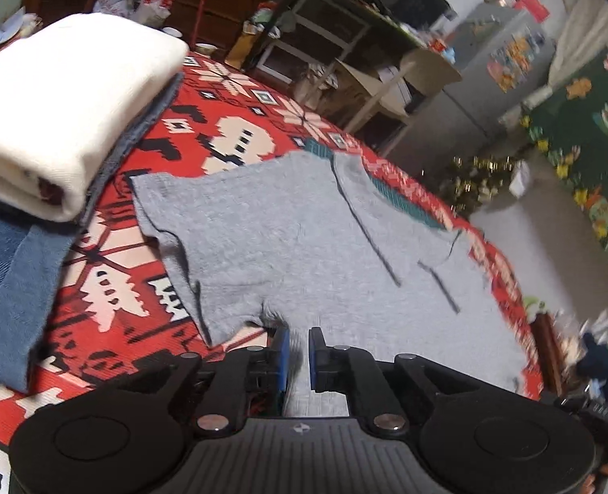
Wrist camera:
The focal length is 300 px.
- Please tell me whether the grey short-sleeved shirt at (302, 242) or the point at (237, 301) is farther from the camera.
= grey short-sleeved shirt at (302, 242)
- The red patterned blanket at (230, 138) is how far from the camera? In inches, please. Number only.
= 11.5
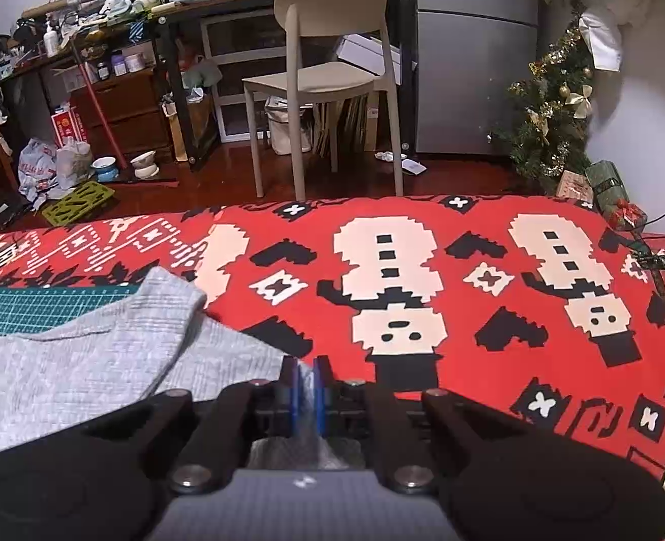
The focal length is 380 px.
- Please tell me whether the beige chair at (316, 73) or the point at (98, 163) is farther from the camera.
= point at (98, 163)
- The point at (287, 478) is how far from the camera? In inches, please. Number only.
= 2.1
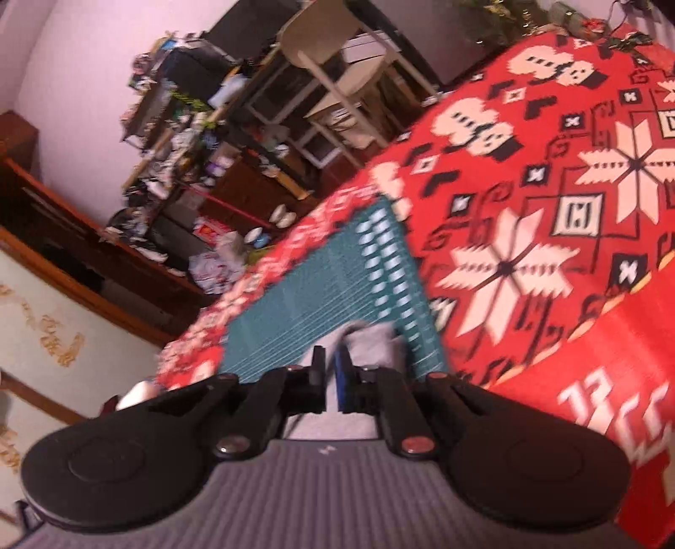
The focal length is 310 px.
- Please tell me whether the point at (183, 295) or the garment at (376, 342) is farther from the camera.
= point at (183, 295)
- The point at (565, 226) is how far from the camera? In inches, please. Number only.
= 5.9
